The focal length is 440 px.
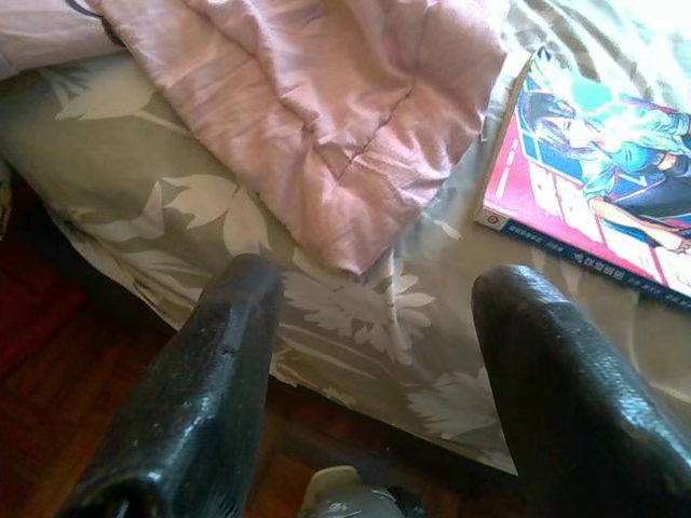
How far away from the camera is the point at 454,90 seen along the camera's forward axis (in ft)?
0.783

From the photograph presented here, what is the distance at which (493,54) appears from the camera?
0.753 ft

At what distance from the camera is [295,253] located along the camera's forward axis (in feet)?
0.837

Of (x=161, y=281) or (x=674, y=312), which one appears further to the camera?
(x=161, y=281)

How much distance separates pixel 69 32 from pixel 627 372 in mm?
291

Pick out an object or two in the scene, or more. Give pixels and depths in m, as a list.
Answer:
- book [605,205]: 0.257 m

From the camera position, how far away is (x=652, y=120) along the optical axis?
0.971ft

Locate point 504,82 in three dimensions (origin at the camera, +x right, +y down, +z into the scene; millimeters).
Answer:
(108, -114, 291)

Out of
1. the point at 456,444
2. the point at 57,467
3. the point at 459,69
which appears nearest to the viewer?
the point at 459,69

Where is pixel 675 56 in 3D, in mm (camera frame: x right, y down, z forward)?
(270, -160, 354)

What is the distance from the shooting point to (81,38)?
0.242 m

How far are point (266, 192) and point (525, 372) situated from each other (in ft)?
0.630

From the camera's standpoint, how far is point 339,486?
28.5 cm

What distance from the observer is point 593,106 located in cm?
29.5

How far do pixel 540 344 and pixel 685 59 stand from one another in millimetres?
412

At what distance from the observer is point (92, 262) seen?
385mm

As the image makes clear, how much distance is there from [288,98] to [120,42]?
0.342 ft

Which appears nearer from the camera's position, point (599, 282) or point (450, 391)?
point (599, 282)
